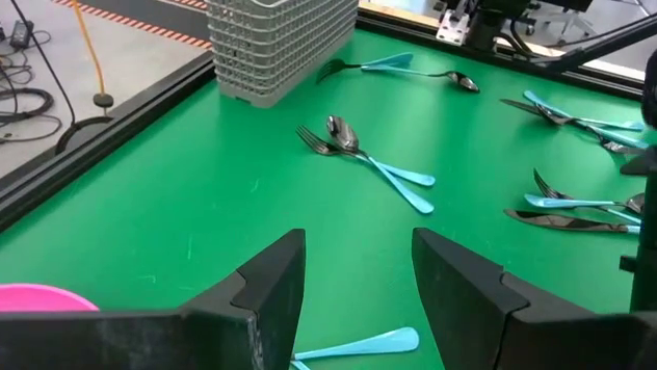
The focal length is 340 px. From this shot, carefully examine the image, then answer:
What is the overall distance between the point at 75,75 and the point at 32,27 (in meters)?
0.674

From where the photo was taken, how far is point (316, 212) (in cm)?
34.4

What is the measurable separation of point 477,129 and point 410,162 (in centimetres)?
13.9

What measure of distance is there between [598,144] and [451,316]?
548 mm

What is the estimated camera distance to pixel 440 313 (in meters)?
0.085

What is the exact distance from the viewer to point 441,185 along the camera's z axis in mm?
390

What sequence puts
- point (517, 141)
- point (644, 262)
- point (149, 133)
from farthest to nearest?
point (517, 141) → point (149, 133) → point (644, 262)

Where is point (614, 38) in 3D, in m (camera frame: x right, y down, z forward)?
(0.472, -0.241, 0.549)

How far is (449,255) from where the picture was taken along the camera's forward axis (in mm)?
85

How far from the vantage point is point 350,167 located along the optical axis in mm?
394

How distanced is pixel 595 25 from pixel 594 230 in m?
3.960

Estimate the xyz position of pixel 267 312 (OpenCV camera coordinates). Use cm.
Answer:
(-1.2, 2.5, 6.5)

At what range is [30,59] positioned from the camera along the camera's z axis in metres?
1.991

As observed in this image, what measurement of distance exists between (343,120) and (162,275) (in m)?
0.291

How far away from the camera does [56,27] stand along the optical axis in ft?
7.498

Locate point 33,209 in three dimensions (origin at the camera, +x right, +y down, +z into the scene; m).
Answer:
(-0.273, 0.023, 0.310)

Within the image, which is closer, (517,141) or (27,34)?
(517,141)

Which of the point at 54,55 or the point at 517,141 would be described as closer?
the point at 517,141

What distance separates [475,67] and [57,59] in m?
2.417

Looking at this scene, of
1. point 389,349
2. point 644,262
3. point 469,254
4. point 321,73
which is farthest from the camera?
point 321,73

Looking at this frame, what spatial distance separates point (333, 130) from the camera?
0.413 meters

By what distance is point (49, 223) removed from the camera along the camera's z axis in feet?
0.990

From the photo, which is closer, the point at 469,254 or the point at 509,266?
the point at 469,254
